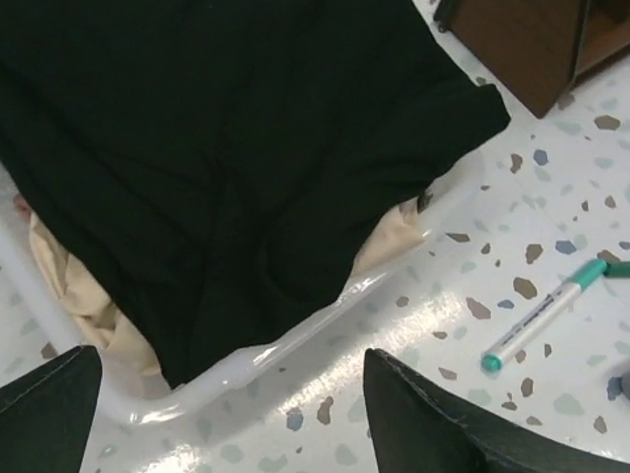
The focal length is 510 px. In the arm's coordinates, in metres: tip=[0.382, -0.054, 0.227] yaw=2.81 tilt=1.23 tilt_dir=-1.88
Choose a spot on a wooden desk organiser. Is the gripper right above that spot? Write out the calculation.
Wooden desk organiser: pixel (545, 20)
Where the gripper would land: (263, 432)
Error right in the image ~ 0.217 m
Error up in the image ~ 0.286 m
Image right, in the arm's axes = (cos(yaw), sin(yaw)) = (cos(2.81), sin(2.81)) = (-0.946, 0.326)
Image up, in the arm's axes = (-sin(yaw), cos(yaw)) = (-0.326, -0.946)
Move = error right * image right + error up * image up = 0.217 * (-0.946, 0.326) + 0.286 * (-0.326, -0.946) = (-0.299, -0.200) m
New position = tip + move = (0.382, -0.054) + (-0.299, -0.200) = (0.083, -0.254) m
Distance to move = sqrt((-0.299)**2 + (-0.200)**2) = 0.360 m
Lined up (within 0.02 m)? 0.360 >= 0.02, so no
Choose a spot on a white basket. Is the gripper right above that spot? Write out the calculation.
White basket: pixel (134, 398)
Where the gripper would land: (263, 432)
Error right in the image ~ -0.060 m
Error up in the image ~ 0.007 m
Image right, in the arm's axes = (cos(yaw), sin(yaw)) = (cos(2.81), sin(2.81)) = (-0.946, 0.326)
Image up, in the arm's axes = (-sin(yaw), cos(yaw)) = (-0.326, -0.946)
Move = error right * image right + error up * image up = -0.060 * (-0.946, 0.326) + 0.007 * (-0.326, -0.946) = (0.054, -0.026) m
New position = tip + move = (0.382, -0.054) + (0.054, -0.026) = (0.436, -0.080) m
Distance to move = sqrt(0.054**2 + (-0.026)**2) = 0.060 m
Lined up (within 0.02 m)? 0.060 >= 0.02, so no
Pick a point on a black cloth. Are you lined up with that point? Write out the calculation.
Black cloth: pixel (210, 120)
Where the gripper would land: (263, 432)
Error right in the image ~ -0.022 m
Error up in the image ~ 0.150 m
Image right, in the arm's axes = (cos(yaw), sin(yaw)) = (cos(2.81), sin(2.81)) = (-0.946, 0.326)
Image up, in the arm's axes = (-sin(yaw), cos(yaw)) = (-0.326, -0.946)
Move = error right * image right + error up * image up = -0.022 * (-0.946, 0.326) + 0.150 * (-0.326, -0.946) = (-0.028, -0.149) m
New position = tip + move = (0.382, -0.054) + (-0.028, -0.149) = (0.354, -0.203) m
Distance to move = sqrt((-0.028)**2 + (-0.149)**2) = 0.152 m
Lined up (within 0.02 m)? 0.152 >= 0.02, so no
